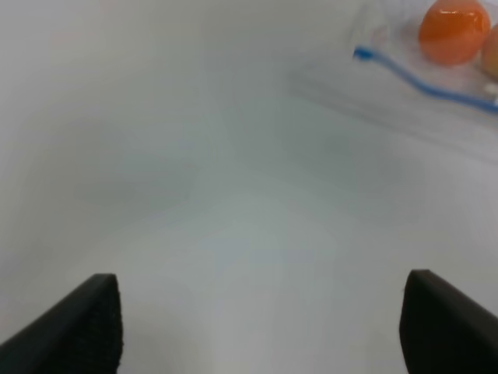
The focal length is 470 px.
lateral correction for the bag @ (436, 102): right
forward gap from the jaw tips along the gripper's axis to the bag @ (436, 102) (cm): 37.5
